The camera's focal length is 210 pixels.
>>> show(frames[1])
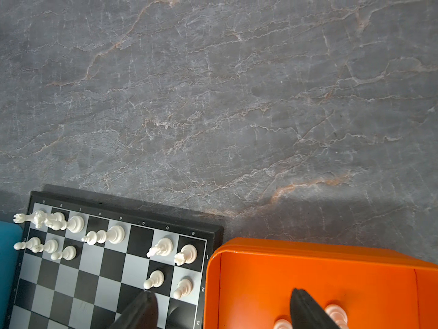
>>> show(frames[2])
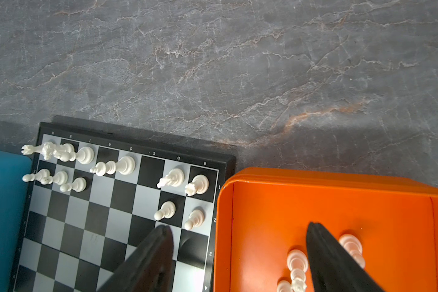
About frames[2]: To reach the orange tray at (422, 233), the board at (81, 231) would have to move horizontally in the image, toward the right.
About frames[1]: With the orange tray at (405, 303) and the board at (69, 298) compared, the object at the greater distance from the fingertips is the board.
